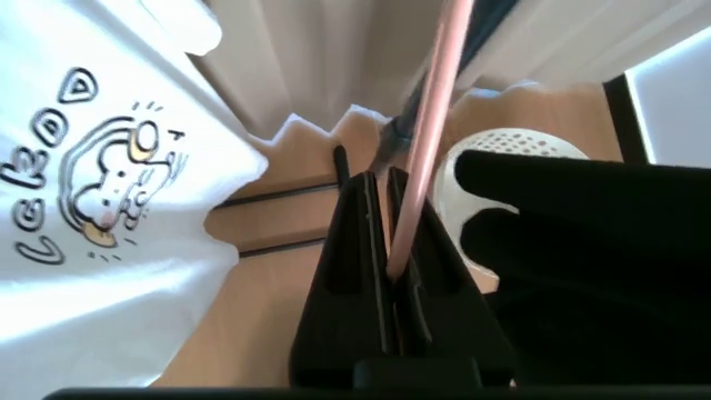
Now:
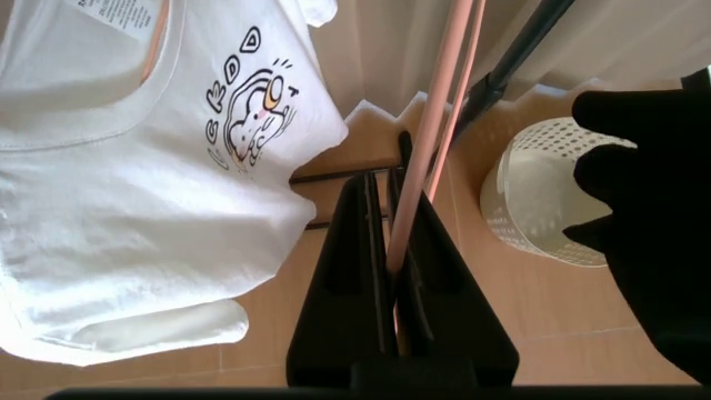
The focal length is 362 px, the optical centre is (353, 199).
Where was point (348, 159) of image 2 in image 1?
[281, 179]
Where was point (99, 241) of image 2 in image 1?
out of view
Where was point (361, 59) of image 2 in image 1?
[280, 74]
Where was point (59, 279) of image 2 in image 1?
out of view
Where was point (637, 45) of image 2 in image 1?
[562, 48]
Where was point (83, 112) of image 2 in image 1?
out of view
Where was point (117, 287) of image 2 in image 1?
out of view
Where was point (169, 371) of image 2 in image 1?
out of view
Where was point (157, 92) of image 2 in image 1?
out of view
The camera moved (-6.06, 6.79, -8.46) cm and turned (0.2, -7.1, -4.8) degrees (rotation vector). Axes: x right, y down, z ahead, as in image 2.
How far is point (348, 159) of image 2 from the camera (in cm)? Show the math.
Match in image 1: (281, 179)
Lens distortion: small
Without the rotation = (281, 179) rotated by (-0.2, 7.1, 4.8) degrees = (329, 177)
Disparity in x = 329 - 348 = -19 px
Pixels from centre = 329 - 353 = -24 px
Depth = (focal length · move right - pixels from centre · move ahead) / disparity = (362 · (-6.06) - (-24) · (-8.46)) / (-19) = (-2193.72 - 203.04) / (-19) = -2396.76 / (-19) = 126.1 cm
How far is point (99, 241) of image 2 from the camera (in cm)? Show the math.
Match in image 1: out of view, so can't triangulate
Estimated depth ≈ 24.7 cm
